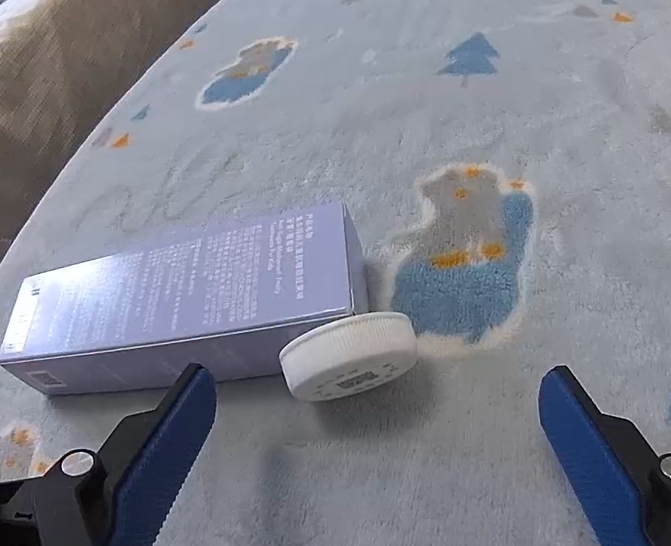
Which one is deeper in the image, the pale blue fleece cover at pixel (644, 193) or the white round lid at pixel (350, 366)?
pale blue fleece cover
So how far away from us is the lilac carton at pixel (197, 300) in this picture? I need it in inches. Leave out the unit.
5.6
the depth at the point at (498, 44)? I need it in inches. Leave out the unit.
9.6
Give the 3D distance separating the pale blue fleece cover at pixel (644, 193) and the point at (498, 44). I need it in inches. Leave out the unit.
5.5
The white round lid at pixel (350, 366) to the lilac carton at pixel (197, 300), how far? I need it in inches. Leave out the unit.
2.2
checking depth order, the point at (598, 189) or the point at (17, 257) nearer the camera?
point at (598, 189)
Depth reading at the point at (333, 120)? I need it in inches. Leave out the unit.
9.2
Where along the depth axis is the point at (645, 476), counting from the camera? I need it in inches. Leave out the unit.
2.5
